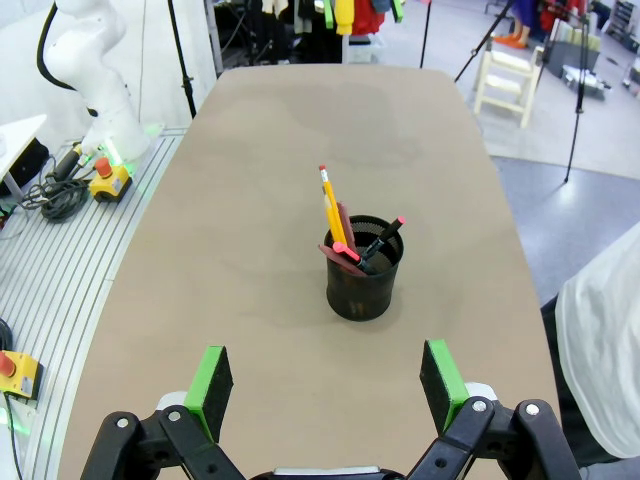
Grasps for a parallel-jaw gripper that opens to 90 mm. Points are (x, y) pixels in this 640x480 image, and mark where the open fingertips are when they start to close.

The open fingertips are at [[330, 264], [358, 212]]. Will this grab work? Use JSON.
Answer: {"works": false, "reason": "slips"}

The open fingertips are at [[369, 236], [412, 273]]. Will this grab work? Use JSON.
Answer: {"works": true}

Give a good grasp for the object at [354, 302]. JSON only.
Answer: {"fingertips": [[323, 228], [405, 235]]}

